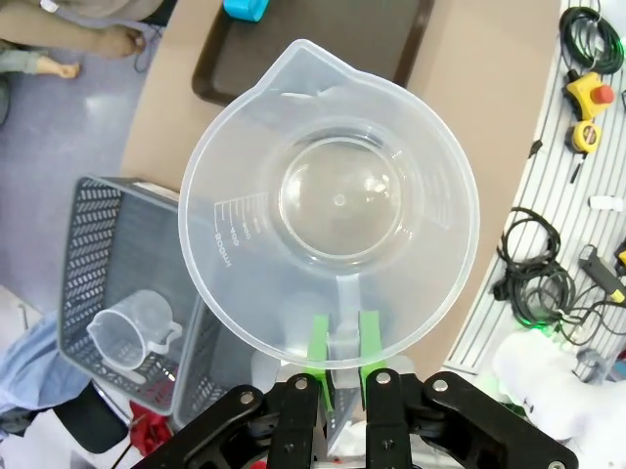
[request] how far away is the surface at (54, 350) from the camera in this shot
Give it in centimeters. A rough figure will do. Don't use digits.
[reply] one hundred eleven centimetres
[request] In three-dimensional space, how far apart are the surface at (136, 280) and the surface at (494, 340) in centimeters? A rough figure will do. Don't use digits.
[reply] seventy centimetres
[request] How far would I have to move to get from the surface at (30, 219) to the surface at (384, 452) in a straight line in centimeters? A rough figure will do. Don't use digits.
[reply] two hundred twenty-three centimetres
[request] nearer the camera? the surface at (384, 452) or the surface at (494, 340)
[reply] the surface at (384, 452)
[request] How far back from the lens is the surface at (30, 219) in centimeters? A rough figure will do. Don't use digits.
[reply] one hundred fifty-seven centimetres
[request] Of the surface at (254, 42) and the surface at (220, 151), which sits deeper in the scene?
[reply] the surface at (254, 42)
